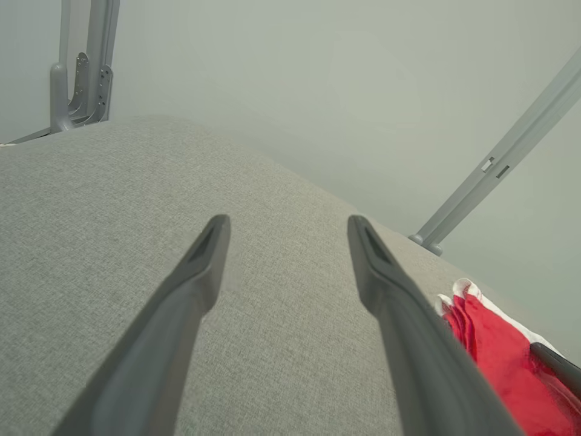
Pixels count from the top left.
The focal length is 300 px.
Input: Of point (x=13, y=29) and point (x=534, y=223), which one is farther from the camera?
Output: Point (x=534, y=223)
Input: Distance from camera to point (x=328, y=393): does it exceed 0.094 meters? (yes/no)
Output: Yes
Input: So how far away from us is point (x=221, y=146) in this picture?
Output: 0.415 meters
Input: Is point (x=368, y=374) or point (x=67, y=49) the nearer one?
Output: Point (x=368, y=374)
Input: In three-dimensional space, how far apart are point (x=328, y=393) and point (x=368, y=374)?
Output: 0.042 meters
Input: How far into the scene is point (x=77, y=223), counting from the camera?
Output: 0.219 meters
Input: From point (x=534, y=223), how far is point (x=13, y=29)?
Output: 1.156 meters
